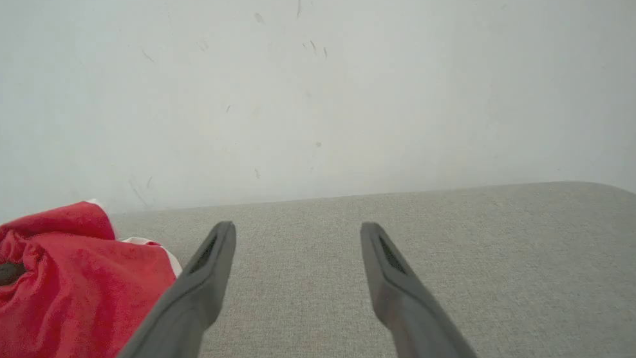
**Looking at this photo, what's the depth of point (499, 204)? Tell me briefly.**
In this image, the depth of point (499, 204) is roughly 40.9 cm.

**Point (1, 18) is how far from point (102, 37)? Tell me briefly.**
As the crow flies, point (102, 37) to point (1, 18) is 18.5 cm.

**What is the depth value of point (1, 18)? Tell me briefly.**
Measured from the camera, point (1, 18) is 49.5 cm away.

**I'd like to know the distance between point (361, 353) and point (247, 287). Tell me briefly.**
From point (361, 353) to point (247, 287) it is 12.0 cm.

